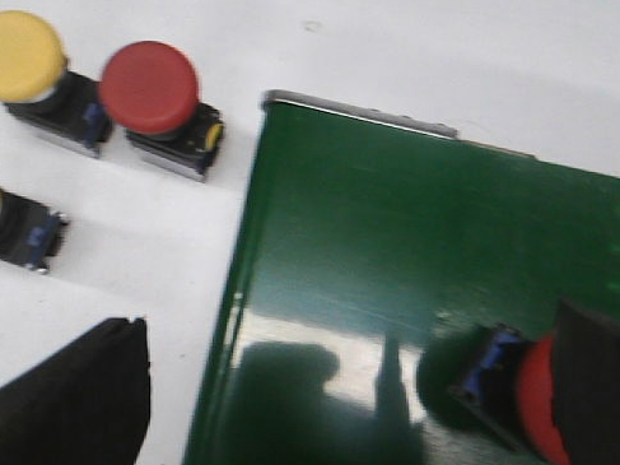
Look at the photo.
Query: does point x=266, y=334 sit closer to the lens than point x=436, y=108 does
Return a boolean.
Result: true
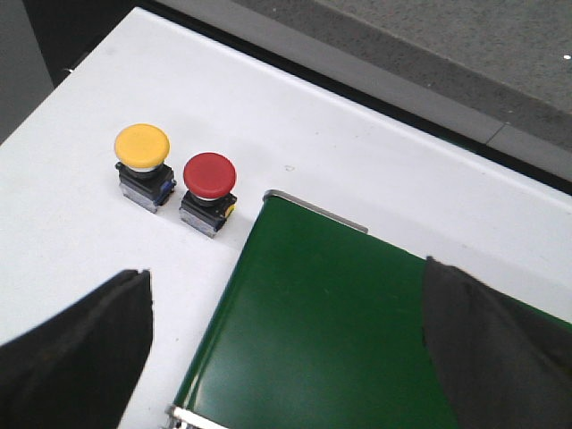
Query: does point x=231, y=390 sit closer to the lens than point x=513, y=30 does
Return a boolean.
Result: true
